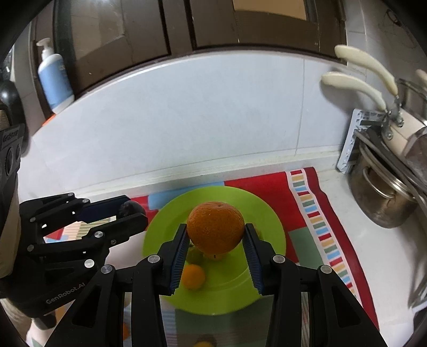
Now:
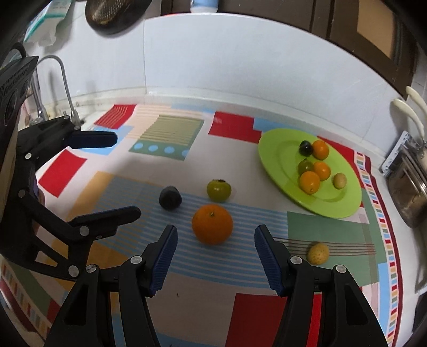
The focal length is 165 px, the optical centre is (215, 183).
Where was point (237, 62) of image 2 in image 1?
[106, 149]
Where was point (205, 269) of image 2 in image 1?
out of view
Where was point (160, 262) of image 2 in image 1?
on the gripper
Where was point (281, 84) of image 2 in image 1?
[155, 148]
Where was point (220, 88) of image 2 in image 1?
[110, 177]
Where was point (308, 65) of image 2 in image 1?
[171, 110]
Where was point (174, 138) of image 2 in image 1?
hidden
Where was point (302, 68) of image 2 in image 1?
[167, 118]
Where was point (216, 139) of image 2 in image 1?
hidden
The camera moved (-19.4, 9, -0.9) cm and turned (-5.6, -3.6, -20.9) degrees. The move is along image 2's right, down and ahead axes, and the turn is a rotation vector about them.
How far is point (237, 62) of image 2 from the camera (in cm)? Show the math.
Same point in image 1: (106, 149)
Lens distortion: too large to triangulate
Depth ≈ 26.8 cm
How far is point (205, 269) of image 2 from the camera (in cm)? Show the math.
Same point in image 1: out of view, so can't triangulate
Depth ≈ 14.9 cm
